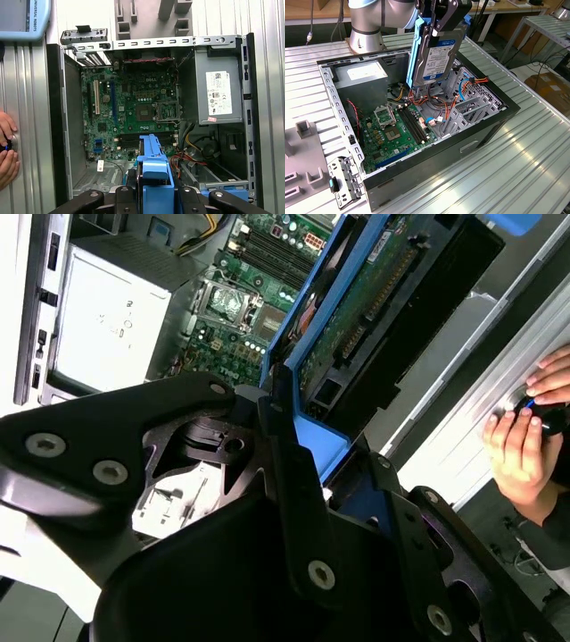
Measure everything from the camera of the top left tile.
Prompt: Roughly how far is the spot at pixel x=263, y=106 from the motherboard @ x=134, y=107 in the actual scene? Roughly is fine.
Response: 35 centimeters

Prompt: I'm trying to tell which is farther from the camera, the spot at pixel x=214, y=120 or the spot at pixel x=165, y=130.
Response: the spot at pixel x=165, y=130

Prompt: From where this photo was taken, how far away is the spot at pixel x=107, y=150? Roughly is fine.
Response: 45 centimeters

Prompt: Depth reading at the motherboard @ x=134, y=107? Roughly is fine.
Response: 45 centimeters

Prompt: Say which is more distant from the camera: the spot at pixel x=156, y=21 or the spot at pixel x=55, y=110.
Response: the spot at pixel x=156, y=21

